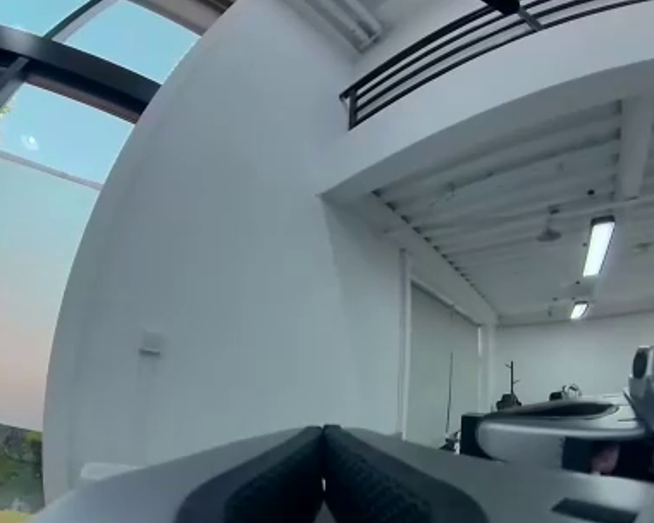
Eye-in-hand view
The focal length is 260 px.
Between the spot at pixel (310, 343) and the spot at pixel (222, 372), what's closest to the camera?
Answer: The nearer one is the spot at pixel (222, 372).
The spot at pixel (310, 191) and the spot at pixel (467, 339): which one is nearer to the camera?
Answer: The spot at pixel (310, 191) is in front.
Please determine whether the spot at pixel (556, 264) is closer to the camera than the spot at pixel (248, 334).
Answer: no
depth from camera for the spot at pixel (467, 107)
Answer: Somewhere near 1.2 metres.
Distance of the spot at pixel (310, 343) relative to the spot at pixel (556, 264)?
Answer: My estimate is 3.3 metres.
